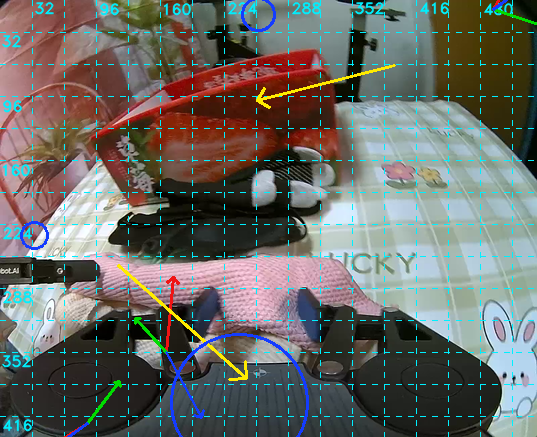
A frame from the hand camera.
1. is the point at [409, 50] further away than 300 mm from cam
yep
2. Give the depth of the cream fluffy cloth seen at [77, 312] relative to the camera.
about 177 mm
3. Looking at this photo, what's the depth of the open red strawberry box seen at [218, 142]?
about 248 mm
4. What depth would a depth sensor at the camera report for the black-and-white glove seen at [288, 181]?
about 232 mm
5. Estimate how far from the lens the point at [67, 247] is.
about 341 mm
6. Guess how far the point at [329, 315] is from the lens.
about 87 mm
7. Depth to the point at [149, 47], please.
about 647 mm
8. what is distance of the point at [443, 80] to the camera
about 399 mm
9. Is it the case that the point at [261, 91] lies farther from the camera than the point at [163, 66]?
nope
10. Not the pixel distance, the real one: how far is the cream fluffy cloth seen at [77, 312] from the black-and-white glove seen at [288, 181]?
about 234 mm
